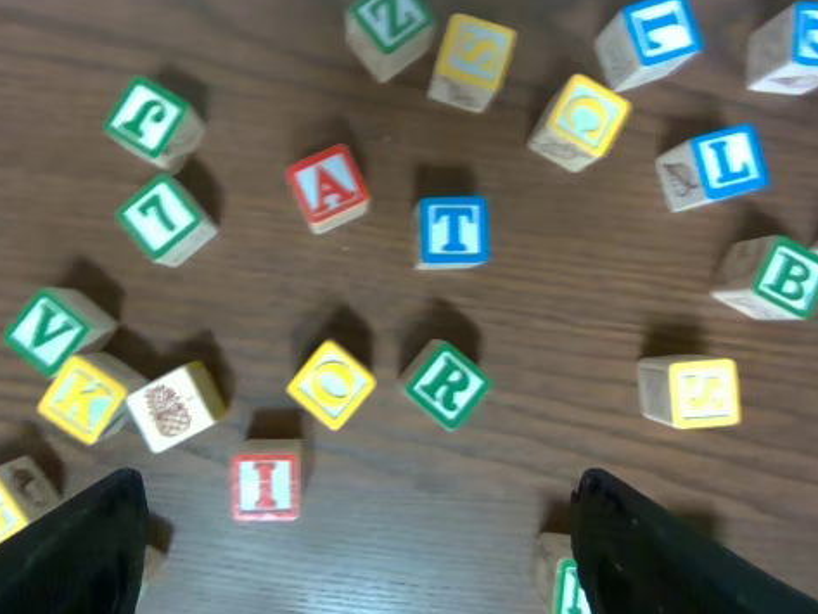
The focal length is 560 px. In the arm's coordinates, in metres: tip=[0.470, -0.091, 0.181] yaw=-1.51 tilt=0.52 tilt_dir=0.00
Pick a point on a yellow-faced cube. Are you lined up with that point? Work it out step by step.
Yellow-faced cube: at (332, 386)
Where the gripper would land: (338, 399)
Gap right in the image ≈ -0.003 m
Gap up in the image ≈ 0.005 m
Image right, in the arm's axes = (cos(yaw), sin(yaw)) = (cos(-1.51), sin(-1.51)) = (0.061, -0.998)
Image up, in the arm's axes = (-sin(yaw), cos(yaw)) = (0.998, 0.061)
Move = gap right · image right + gap up · image up = -0.003 · (0.061, -0.998) + 0.005 · (0.998, 0.061) = (0.005, 0.003) m
New position = tip + move = (0.470, -0.091) + (0.005, 0.003) = (0.475, -0.088) m
Length of the move = √(0.005² + 0.003²) = 0.006 m
Lined up (within 0.02 m)? 0.006 < 0.02, so yes
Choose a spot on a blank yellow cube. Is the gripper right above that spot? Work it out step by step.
Blank yellow cube: at (689, 381)
Where the gripper would land: (338, 399)
Gap right in the image ≈ 0.159 m
Gap up in the image ≈ 0.008 m
Image right, in the arm's axes = (cos(yaw), sin(yaw)) = (cos(-1.51), sin(-1.51)) = (0.061, -0.998)
Image up, in the arm's axes = (-sin(yaw), cos(yaw)) = (0.998, 0.061)
Move = gap right · image right + gap up · image up = 0.159 · (0.061, -0.998) + 0.008 · (0.998, 0.061) = (0.018, -0.158) m
New position = tip + move = (0.470, -0.091) + (0.018, -0.158) = (0.488, -0.249) m
Length of the move = √(0.018² + (-0.158)²) = 0.159 m
Lined up (within 0.02 m)? 0.159 ≥ 0.02, so no
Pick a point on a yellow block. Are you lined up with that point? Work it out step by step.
Yellow block: at (478, 44)
Where the gripper would land: (338, 399)
Gap right in the image ≈ 0.063 m
Gap up in the image ≈ 0.161 m
Image right, in the arm's axes = (cos(yaw), sin(yaw)) = (cos(-1.51), sin(-1.51)) = (0.061, -0.998)
Image up, in the arm's axes = (-sin(yaw), cos(yaw)) = (0.998, 0.061)
Move = gap right · image right + gap up · image up = 0.063 · (0.061, -0.998) + 0.161 · (0.998, 0.061) = (0.165, -0.053) m
New position = tip + move = (0.470, -0.091) + (0.165, -0.053) = (0.635, -0.144) m
Length of the move = √(0.165² + (-0.053)²) = 0.173 m
Lined up (within 0.02 m)? 0.173 ≥ 0.02, so no
